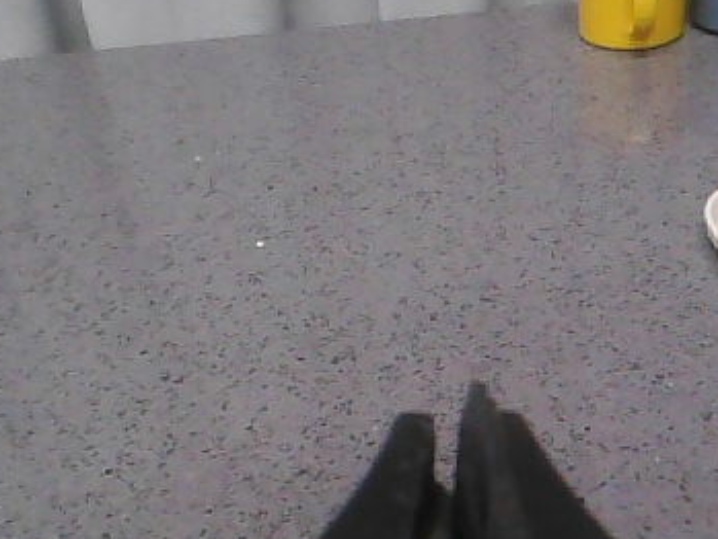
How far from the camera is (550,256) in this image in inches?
17.17

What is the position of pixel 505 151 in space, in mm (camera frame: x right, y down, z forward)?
(77, -62, 525)

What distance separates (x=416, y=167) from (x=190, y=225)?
0.117 metres

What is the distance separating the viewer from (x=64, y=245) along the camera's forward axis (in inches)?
19.54

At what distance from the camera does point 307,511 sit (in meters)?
0.331

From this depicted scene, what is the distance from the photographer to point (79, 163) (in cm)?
57.1

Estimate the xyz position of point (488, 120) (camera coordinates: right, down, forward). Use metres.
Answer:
(0.072, -0.083, 0.558)

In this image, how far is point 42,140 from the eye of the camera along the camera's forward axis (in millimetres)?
603

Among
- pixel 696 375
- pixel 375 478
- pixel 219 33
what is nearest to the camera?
pixel 375 478

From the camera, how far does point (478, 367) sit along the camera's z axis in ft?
1.243

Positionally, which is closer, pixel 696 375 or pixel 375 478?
pixel 375 478

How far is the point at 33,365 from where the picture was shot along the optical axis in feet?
1.373

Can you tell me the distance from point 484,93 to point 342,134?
0.092 m

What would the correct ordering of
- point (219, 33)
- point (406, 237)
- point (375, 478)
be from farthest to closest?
point (219, 33), point (406, 237), point (375, 478)

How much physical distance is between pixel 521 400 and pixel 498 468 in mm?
264

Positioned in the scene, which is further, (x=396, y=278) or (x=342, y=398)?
(x=396, y=278)

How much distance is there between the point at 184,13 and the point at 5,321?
0.328 metres

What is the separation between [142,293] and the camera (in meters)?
0.453

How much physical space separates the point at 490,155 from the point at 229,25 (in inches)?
10.61

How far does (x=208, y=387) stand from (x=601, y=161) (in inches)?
9.16

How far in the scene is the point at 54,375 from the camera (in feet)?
1.349

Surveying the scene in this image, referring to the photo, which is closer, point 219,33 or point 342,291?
point 342,291

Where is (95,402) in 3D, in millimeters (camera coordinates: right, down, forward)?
(-98, 50, 394)
